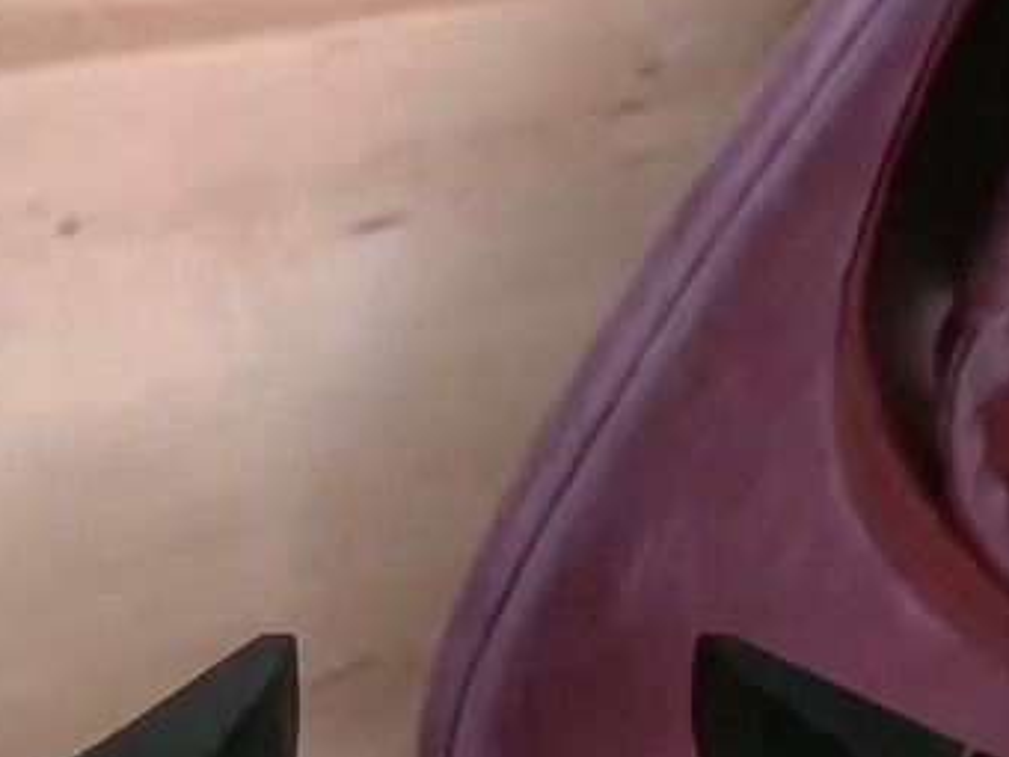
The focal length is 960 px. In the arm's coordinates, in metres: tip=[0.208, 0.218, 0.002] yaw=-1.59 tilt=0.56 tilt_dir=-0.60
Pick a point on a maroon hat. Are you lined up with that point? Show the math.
Maroon hat: pixel (945, 452)
Where the gripper would land: (450, 677)
Error right in the image ≈ 0.078 m
Error up in the image ≈ 0.033 m
Image right, in the arm's axes = (cos(yaw), sin(yaw)) = (cos(-1.59), sin(-1.59)) = (-0.019, -1.000)
Image up, in the arm's axes = (-sin(yaw), cos(yaw)) = (1.000, -0.019)
Move = error right × image right + error up × image up = 0.078 × (-0.019, -1.000) + 0.033 × (1.000, -0.019) = (0.032, -0.079) m
Goal = tip + move = (0.208, 0.218) + (0.032, -0.079) = (0.240, 0.139) m
Length of the move = √(0.032² + (-0.079)²) = 0.085 m
Lined up (within 0.02 m)? 0.085 ≥ 0.02, so no
